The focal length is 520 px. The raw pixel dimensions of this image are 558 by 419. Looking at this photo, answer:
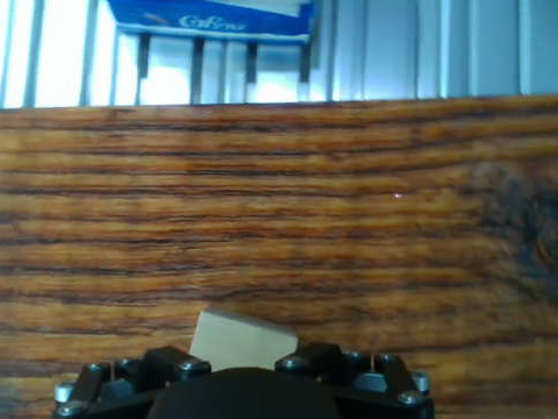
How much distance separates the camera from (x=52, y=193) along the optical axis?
1.214 feet

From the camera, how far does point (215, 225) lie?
37.5 centimetres

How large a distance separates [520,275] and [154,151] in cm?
27.6

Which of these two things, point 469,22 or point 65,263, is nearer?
point 65,263

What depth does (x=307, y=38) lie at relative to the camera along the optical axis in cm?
39.3

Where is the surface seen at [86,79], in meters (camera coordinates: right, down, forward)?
(-0.142, -0.096, 0.381)

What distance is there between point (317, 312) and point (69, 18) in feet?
0.929

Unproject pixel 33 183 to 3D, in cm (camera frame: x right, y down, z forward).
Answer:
(-17.6, -1.9, 37.0)

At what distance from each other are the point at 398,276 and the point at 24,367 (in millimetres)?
268

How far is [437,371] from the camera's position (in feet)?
1.230

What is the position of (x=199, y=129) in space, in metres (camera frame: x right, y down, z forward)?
(-0.058, -0.058, 0.381)

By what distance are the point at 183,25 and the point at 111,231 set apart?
154 millimetres

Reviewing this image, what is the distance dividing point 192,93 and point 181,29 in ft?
0.148

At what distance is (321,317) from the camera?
1.224 ft

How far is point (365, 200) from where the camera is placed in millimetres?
383

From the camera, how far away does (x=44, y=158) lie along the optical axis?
0.372 meters

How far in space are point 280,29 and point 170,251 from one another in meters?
0.175

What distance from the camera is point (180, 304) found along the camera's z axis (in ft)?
1.208

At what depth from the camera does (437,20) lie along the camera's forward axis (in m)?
0.402

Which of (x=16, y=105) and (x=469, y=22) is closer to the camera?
(x=16, y=105)
